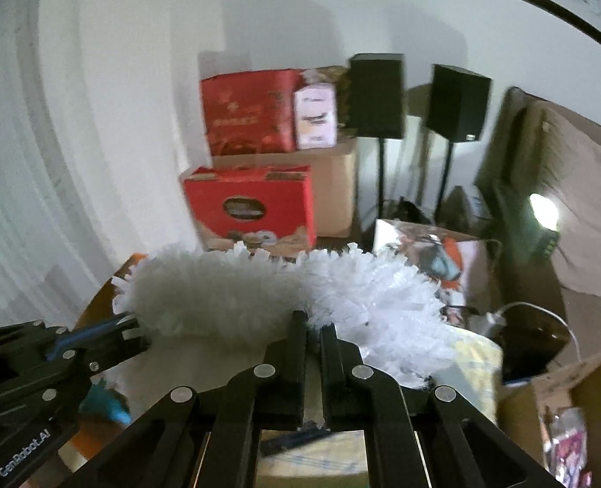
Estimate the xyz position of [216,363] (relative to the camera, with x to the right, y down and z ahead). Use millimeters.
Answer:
(-39, 55, 111)

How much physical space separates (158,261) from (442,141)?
0.988m

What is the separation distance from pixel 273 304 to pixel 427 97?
95.9 cm

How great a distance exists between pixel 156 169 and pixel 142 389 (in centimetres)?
47.9

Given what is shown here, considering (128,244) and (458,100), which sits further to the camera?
(458,100)

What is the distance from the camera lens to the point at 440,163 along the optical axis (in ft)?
2.912

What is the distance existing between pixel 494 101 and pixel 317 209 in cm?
76.4

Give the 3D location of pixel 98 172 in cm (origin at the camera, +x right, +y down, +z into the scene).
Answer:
(-32.6, -11.6, 33.1)

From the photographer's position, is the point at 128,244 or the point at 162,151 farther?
the point at 162,151

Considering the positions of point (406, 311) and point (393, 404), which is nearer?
point (393, 404)

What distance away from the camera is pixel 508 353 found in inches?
15.64

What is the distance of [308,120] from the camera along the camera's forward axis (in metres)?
0.618

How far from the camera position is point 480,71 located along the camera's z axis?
0.627m

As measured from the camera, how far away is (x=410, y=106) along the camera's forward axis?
80.7cm

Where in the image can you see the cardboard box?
(596, 400)

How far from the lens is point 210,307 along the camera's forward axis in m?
0.119

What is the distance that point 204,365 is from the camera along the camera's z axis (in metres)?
0.111

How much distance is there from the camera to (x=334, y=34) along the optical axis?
0.703 m
